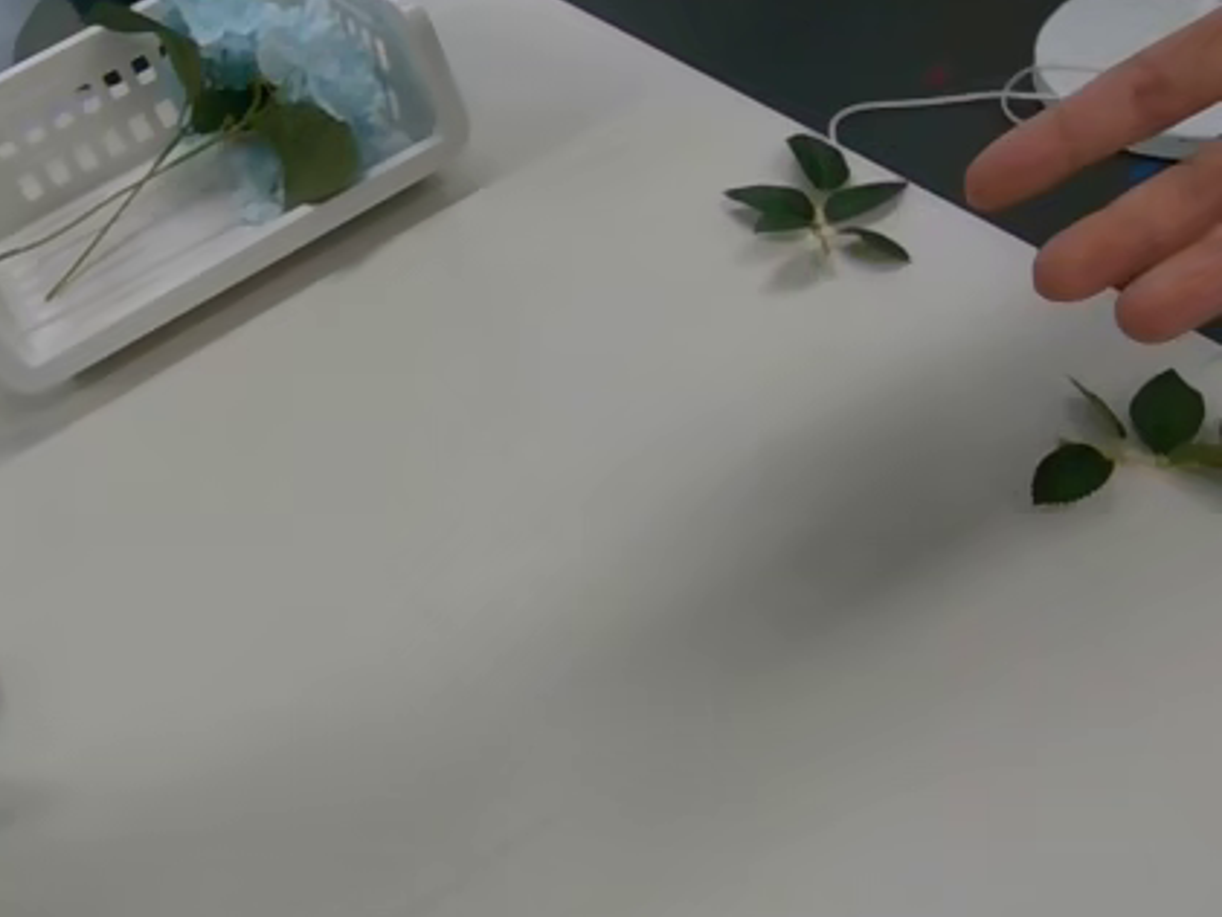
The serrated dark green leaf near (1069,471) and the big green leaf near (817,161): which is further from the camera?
big green leaf
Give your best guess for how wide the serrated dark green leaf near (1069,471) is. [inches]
1.2
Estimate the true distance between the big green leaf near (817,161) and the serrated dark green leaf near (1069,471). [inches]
11.8
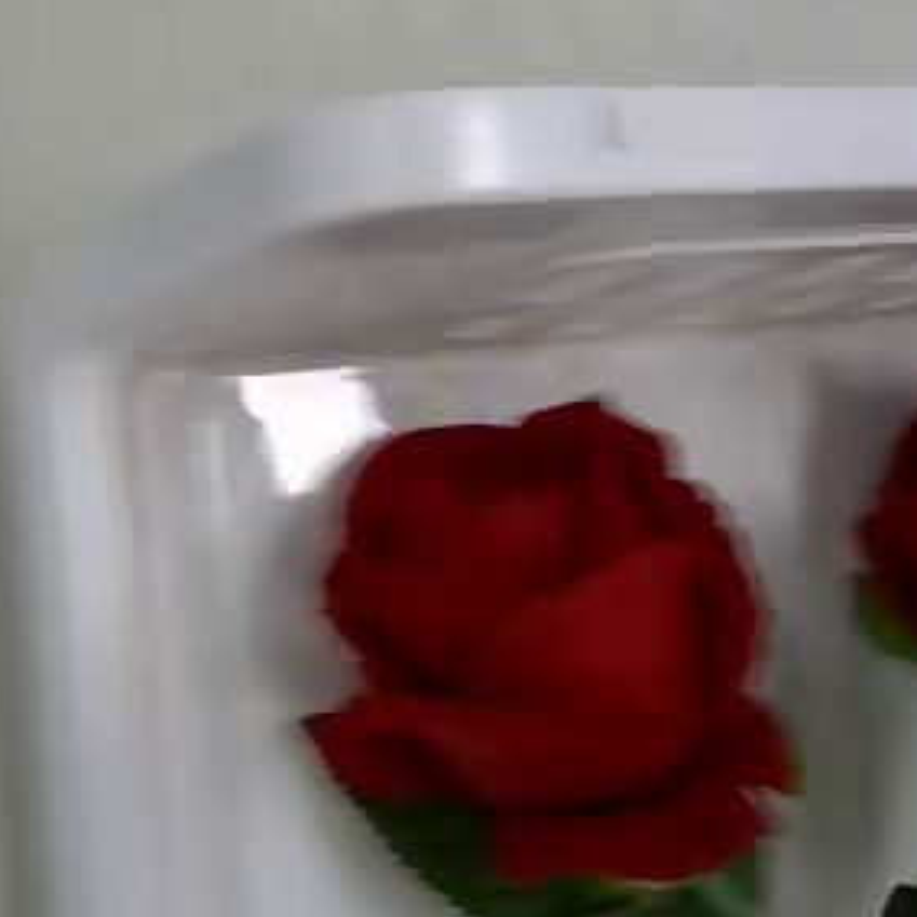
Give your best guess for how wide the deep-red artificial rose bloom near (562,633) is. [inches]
2.7
